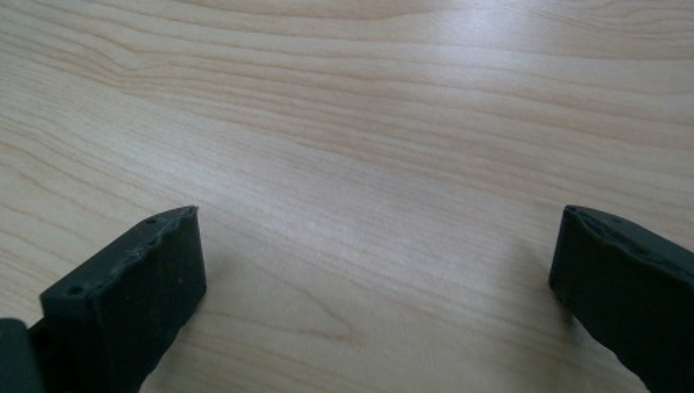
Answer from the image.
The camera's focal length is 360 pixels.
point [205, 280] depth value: 9 centimeters
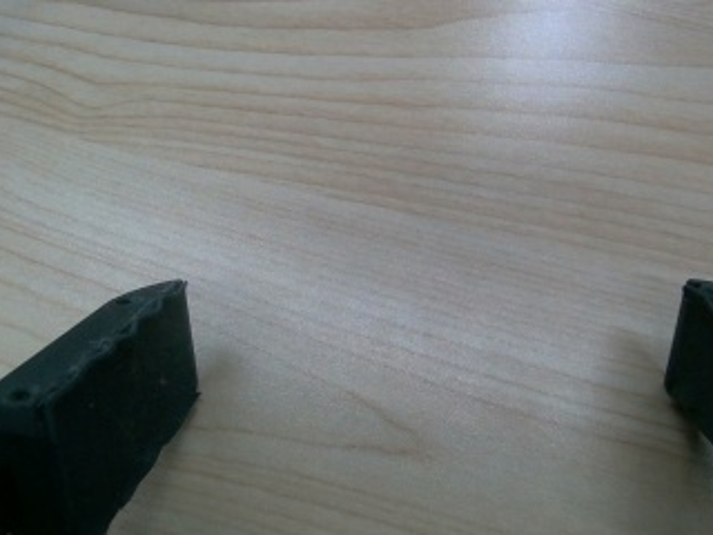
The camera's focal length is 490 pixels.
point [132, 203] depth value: 12 centimeters
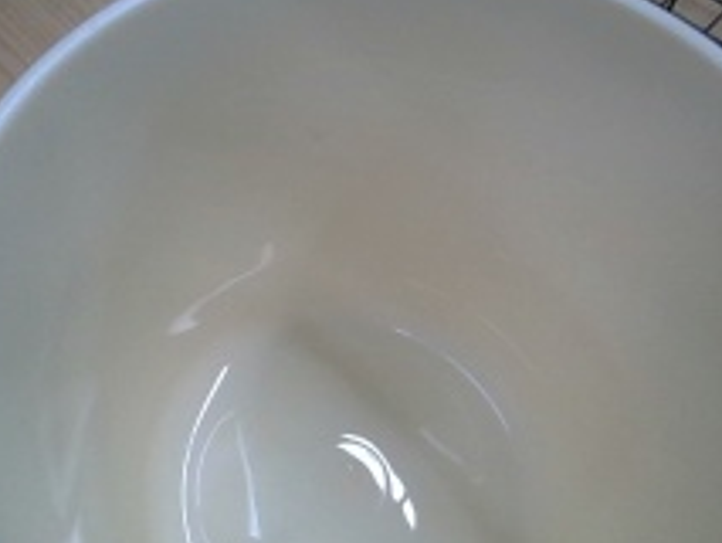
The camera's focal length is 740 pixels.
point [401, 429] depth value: 12 centimeters
